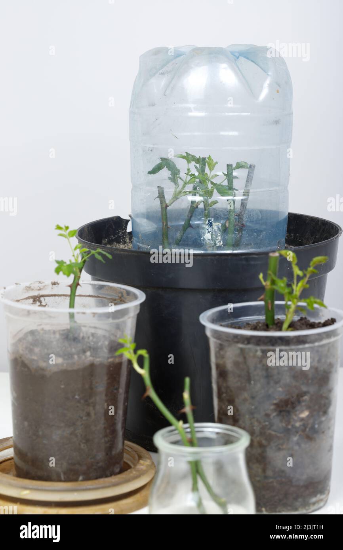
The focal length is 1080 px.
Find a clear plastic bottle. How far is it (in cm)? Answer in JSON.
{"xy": [216, 147], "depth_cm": 98.5}
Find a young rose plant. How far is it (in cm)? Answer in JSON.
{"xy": [173, 420], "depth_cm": 71.5}
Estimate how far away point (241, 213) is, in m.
0.957
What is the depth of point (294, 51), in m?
1.161
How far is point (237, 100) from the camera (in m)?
0.964
